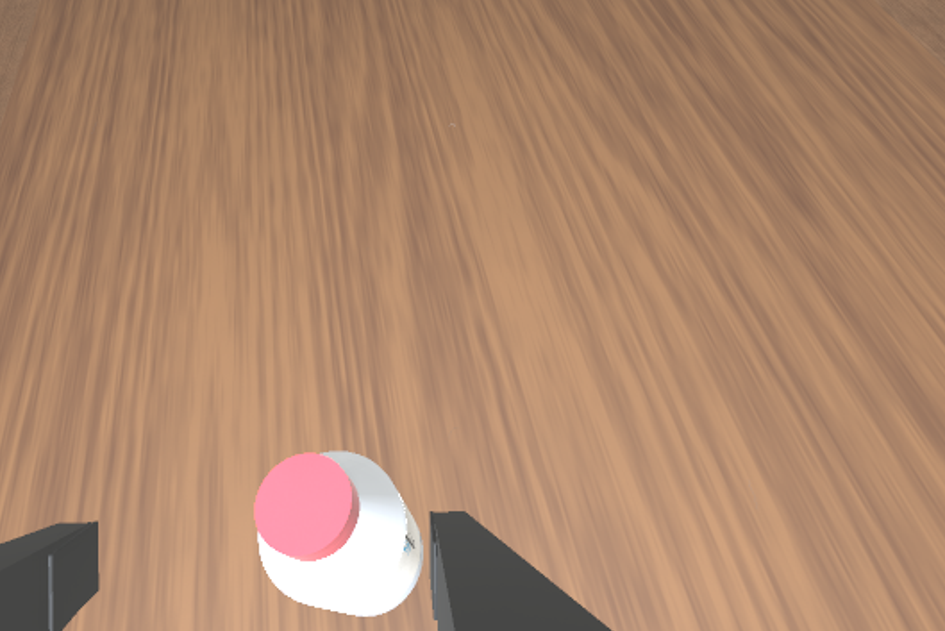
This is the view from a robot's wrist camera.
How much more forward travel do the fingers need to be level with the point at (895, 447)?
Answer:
13.4 centimetres
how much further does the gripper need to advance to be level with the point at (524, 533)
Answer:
13.5 centimetres
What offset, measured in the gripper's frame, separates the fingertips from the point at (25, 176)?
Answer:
left by 25.2 centimetres, up by 14.5 centimetres, forward by 31.1 centimetres
